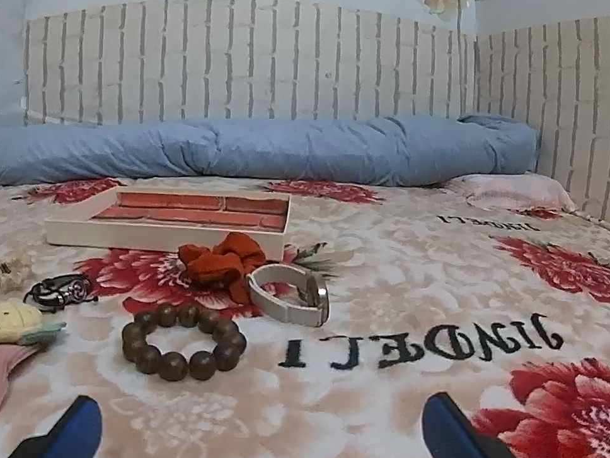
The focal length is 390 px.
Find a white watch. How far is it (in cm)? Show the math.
Pixel: (313, 313)
Edge pixels: (248, 286), (328, 300)
Size in pixels = √((328 - 248)² + (300 - 286)²) = 81 px
Real size ≈ 7.3 cm
Distance from the camera = focal length · real size / size in pixels = 390 · 7.3 / 81 = 35.1 cm
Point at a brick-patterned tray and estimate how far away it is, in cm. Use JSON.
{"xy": [141, 207], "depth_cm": 66.9}
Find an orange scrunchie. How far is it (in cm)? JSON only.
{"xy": [225, 264], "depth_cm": 36.0}
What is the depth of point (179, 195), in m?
0.678
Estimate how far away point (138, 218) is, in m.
0.600
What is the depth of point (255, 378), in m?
0.249
